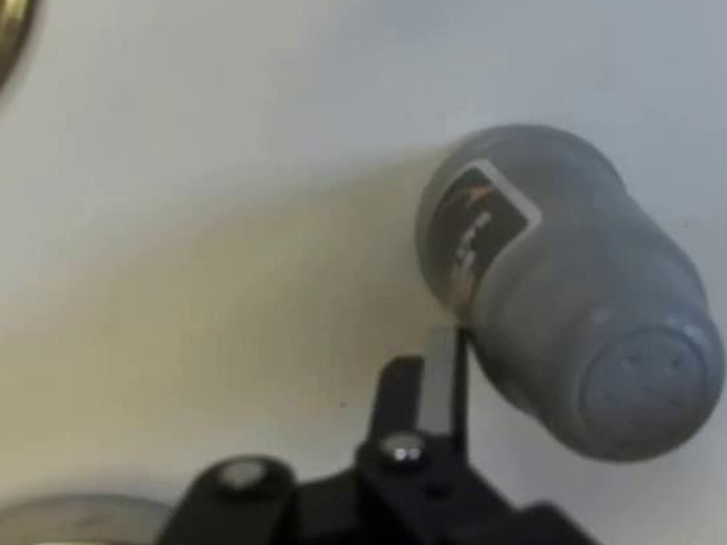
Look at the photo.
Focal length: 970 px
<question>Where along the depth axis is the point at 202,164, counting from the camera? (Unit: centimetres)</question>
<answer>~19.3 centimeters</answer>
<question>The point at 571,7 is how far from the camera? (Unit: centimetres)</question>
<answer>~18.4 centimeters</answer>
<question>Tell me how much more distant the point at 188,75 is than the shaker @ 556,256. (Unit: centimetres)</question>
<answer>~4.9 centimeters</answer>
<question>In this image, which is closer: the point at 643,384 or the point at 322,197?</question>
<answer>the point at 643,384</answer>
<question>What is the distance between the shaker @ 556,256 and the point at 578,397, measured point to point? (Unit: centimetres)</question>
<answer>~2.2 centimeters</answer>
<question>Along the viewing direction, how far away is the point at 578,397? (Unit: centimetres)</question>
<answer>~12.7 centimeters</answer>
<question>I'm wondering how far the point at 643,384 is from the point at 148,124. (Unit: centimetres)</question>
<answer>~10.9 centimeters</answer>
